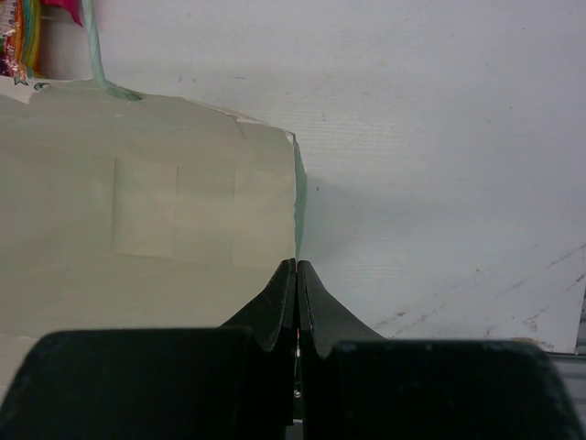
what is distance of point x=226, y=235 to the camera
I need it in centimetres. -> Roughly 38.9 centimetres from the viewpoint.
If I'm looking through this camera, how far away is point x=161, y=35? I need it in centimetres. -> Roughly 37.3 centimetres from the viewpoint.
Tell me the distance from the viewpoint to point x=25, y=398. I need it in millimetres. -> 29 millimetres or so.
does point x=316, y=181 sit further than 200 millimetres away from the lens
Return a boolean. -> True
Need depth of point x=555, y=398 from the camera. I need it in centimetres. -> Point x=555, y=398 sits about 3.0 centimetres away.
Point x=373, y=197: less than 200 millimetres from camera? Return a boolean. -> False
